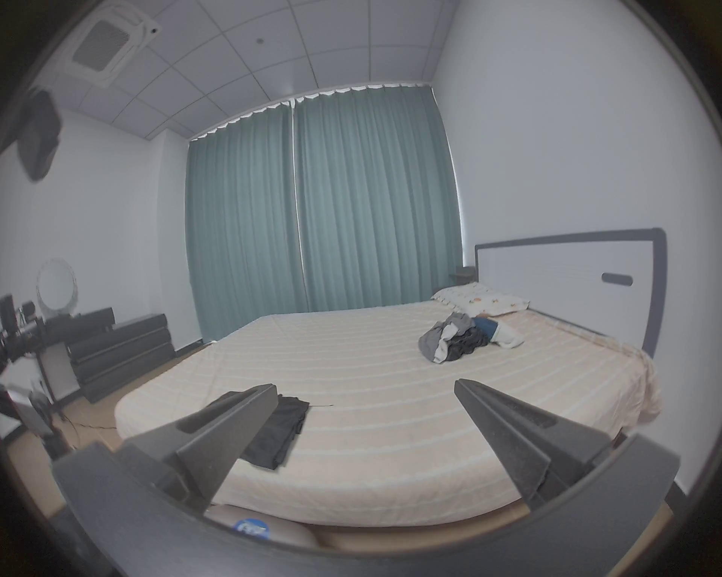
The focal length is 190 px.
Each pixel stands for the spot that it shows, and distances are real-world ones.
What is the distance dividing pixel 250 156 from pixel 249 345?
2143 mm

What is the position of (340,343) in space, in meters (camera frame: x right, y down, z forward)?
(-0.102, 0.275, 0.968)

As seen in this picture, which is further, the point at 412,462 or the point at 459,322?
the point at 459,322

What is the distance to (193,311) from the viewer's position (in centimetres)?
205.6

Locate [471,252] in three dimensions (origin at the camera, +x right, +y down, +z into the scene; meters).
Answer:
(1.064, -0.356, 1.710)

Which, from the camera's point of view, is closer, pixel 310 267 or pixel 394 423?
pixel 394 423

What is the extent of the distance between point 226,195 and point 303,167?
997 mm

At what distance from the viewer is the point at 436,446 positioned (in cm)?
32.8

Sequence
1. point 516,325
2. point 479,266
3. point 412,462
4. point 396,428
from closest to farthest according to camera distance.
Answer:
point 412,462 < point 396,428 < point 516,325 < point 479,266

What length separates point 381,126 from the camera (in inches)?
67.74

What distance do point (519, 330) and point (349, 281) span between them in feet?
5.040

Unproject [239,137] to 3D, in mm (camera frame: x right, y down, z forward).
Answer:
(-1487, -1863, 1774)

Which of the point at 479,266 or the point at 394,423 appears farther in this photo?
the point at 479,266

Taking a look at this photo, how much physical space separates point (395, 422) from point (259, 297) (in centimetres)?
207.1

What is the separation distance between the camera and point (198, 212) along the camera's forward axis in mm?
1935

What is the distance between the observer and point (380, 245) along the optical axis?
1.934m

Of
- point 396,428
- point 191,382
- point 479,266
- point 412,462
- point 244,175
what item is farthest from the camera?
point 244,175

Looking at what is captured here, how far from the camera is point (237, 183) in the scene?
1871 mm

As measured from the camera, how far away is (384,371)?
0.664m

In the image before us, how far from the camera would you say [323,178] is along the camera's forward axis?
72.39 inches

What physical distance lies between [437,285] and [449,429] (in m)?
1.773

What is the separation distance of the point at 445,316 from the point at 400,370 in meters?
0.658

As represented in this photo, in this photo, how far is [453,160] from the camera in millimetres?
1697
